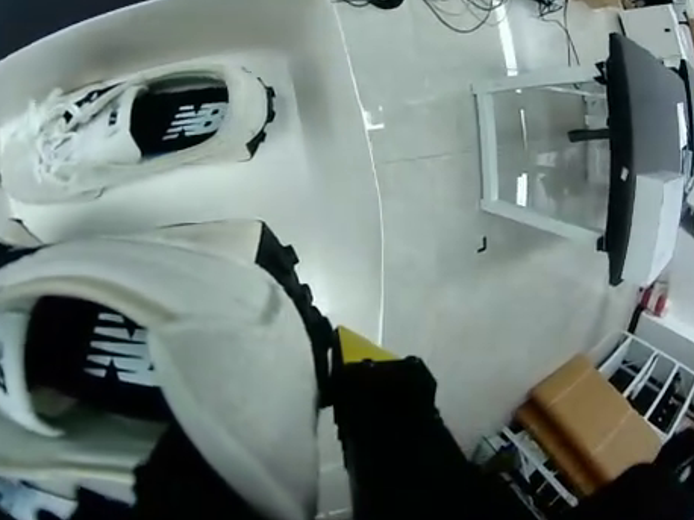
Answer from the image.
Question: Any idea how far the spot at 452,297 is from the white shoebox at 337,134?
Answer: 142.4 cm

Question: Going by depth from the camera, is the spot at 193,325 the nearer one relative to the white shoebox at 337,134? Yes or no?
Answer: yes

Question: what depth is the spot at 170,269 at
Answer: 8.2 cm

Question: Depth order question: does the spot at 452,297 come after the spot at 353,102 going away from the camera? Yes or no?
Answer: yes

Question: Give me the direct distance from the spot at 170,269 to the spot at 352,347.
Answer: 6.3 cm

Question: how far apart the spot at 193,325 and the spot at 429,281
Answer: 139.3 cm

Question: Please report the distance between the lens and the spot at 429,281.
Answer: 140.2 cm

